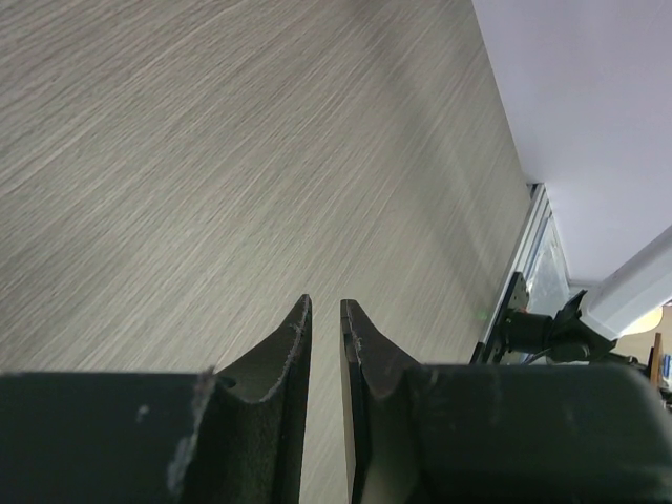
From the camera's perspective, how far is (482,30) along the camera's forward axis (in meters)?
0.611

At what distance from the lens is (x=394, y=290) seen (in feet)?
1.424

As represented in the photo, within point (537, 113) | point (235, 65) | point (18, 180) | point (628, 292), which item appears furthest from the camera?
point (537, 113)

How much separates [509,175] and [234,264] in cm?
52.8

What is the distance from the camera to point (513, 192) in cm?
68.0

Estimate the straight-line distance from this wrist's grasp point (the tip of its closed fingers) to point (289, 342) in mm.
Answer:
51

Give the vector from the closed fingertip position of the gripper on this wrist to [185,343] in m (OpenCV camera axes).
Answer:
(-0.095, 0.040, 0.117)

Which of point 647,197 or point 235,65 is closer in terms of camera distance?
point 235,65

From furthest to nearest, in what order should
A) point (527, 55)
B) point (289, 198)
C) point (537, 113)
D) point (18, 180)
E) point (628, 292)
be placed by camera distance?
1. point (537, 113)
2. point (527, 55)
3. point (628, 292)
4. point (289, 198)
5. point (18, 180)

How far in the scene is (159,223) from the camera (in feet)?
0.830

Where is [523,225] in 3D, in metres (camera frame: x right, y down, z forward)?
(0.323, -0.050, 0.711)

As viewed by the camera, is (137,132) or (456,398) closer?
(456,398)

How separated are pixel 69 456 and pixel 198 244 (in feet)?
0.836

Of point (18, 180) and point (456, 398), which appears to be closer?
point (456, 398)

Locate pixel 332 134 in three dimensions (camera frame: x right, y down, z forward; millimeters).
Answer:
(-4, -105, 363)

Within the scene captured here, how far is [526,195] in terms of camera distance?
0.721 m

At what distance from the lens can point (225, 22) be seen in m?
0.283

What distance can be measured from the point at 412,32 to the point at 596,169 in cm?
44.1

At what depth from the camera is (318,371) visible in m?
0.354

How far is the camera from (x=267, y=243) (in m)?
0.313

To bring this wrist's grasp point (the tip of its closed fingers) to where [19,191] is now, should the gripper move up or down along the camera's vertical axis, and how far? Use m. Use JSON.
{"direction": "up", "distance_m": 0.049}

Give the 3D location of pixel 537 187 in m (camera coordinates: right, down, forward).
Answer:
(0.370, -0.124, 0.758)

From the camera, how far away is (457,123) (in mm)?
532

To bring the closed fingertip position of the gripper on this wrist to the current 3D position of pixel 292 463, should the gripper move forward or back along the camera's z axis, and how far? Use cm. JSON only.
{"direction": "back", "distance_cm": 7.3}

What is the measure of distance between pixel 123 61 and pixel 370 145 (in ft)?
0.748

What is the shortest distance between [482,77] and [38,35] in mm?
540

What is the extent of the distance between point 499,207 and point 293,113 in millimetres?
418
